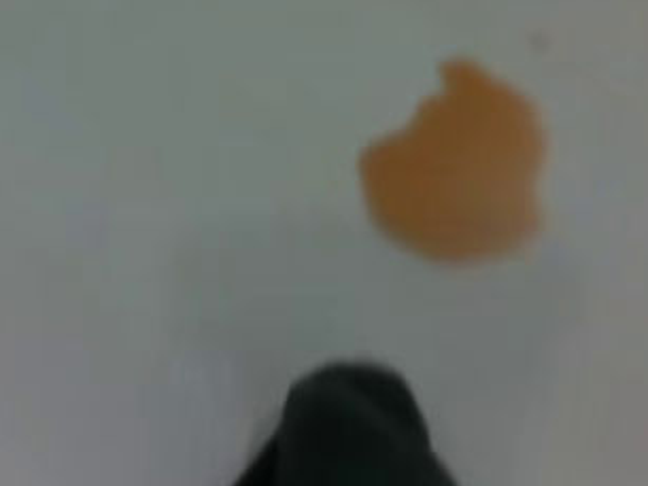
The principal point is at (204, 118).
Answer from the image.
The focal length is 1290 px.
> Report the vector from the camera to the stain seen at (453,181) as three numbers in centimeters, with axes x right, y down, z forward.
(7.1, 1.8, 37.0)
